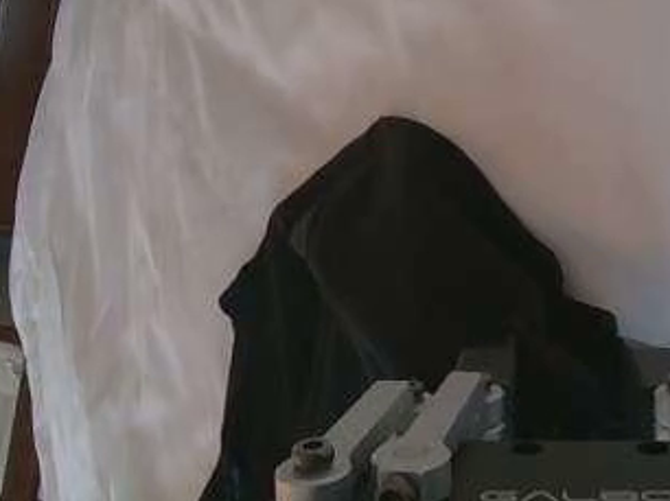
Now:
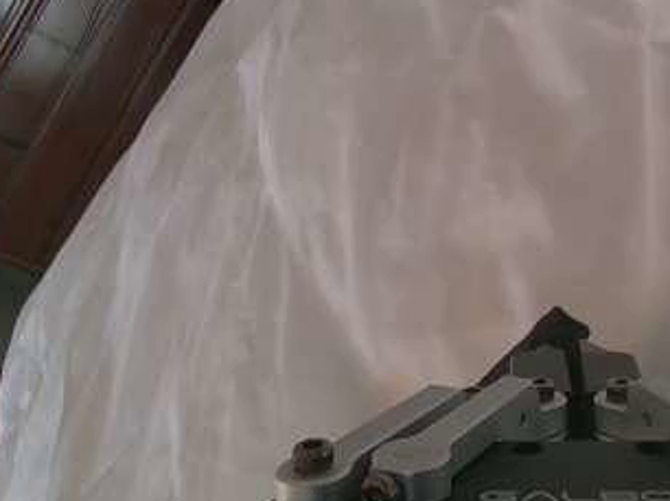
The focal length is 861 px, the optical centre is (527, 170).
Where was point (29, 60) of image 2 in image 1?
out of view
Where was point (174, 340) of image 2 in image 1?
[126, 174]
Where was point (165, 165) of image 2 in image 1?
[77, 40]
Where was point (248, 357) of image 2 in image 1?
[183, 141]
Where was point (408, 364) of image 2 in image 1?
[305, 52]
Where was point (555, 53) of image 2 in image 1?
out of view
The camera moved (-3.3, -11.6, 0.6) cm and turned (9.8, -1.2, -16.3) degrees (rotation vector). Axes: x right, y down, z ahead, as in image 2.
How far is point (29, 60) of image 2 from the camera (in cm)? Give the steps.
Match in image 1: out of view, so can't triangulate
Depth ≈ 258.9 cm
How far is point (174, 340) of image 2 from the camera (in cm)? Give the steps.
Match in image 1: (126, 174)
Lens distortion: small
With the camera's turn undone = (126, 174) rotated by (-9.8, 1.2, 16.3) degrees = (140, 209)
Parallax in y = 209 - 340 = -131 px
Pixels from centre = 209 - 170 = 39 px
Depth = (focal length · move down - pixels from centre · move ahead) / parallax = (861 · (-11.6) - 39 · 0.6) / (-131) = (-9987.6 - 23.4) / (-131) = -10011 / (-131) = 76.4 cm
